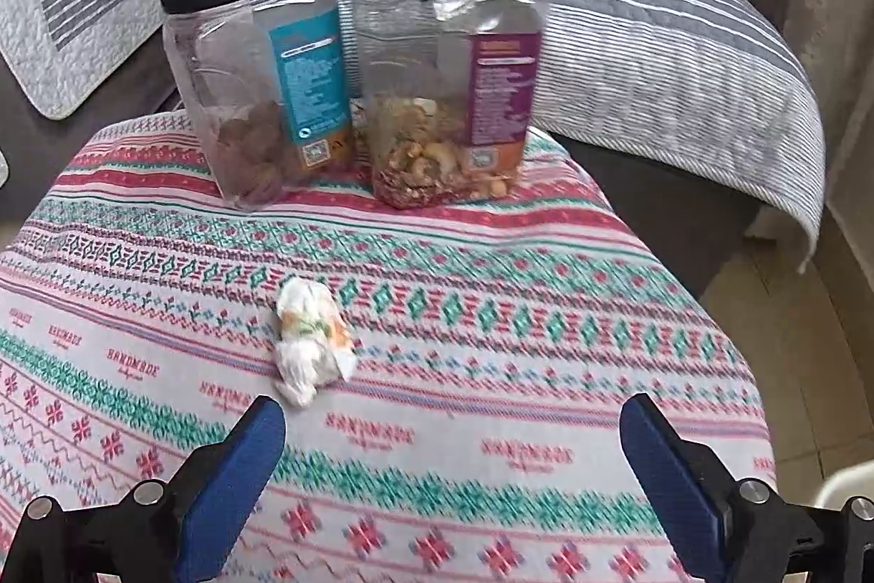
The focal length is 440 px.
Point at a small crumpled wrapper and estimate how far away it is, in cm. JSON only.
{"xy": [309, 341], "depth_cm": 18.8}
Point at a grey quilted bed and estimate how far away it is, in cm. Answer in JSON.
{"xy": [657, 29], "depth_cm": 25.7}
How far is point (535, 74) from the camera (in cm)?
21.2
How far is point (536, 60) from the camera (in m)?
0.203
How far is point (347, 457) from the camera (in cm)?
18.3
